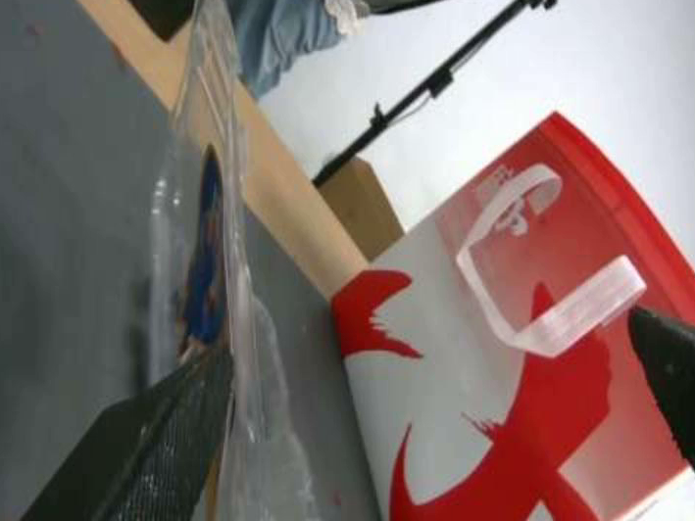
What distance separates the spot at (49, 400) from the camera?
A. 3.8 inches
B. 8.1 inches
B.

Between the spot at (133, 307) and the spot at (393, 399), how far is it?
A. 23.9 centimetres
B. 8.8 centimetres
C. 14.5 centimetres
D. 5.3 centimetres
A.

